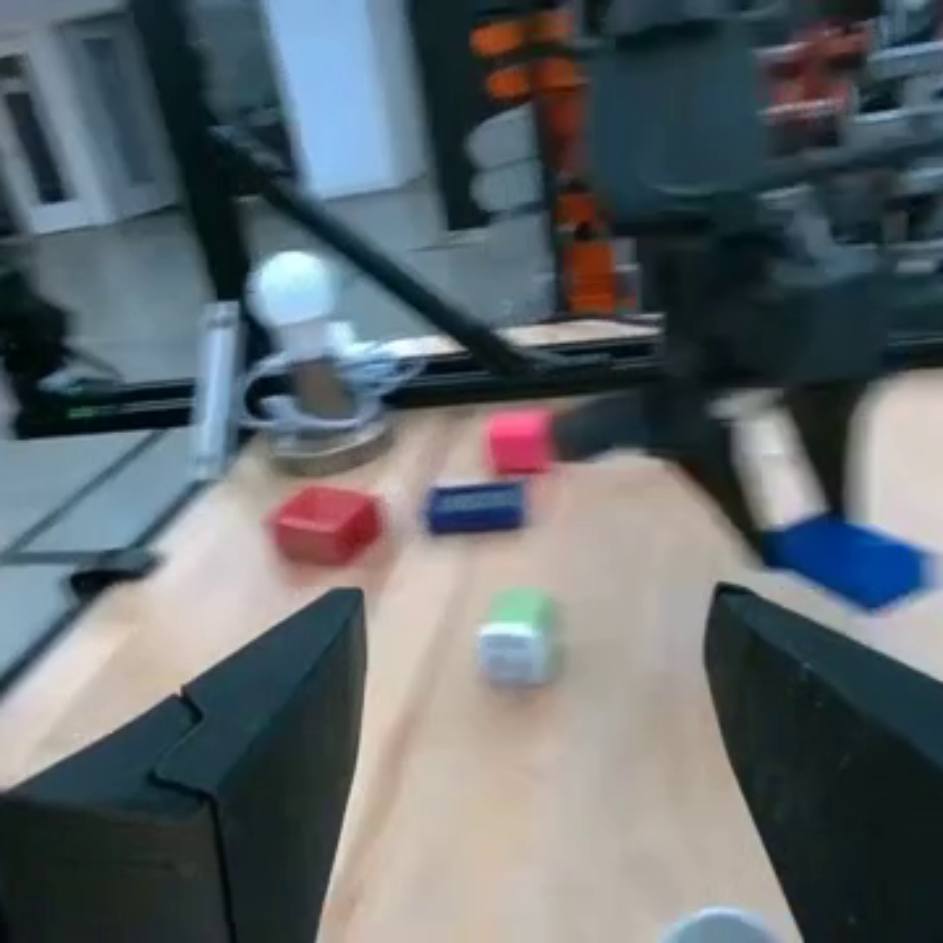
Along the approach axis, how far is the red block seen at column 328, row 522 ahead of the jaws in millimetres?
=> about 360 millimeters
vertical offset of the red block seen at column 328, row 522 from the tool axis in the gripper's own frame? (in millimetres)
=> 144 millimeters down
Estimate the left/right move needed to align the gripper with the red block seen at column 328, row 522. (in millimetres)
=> 84 millimeters left
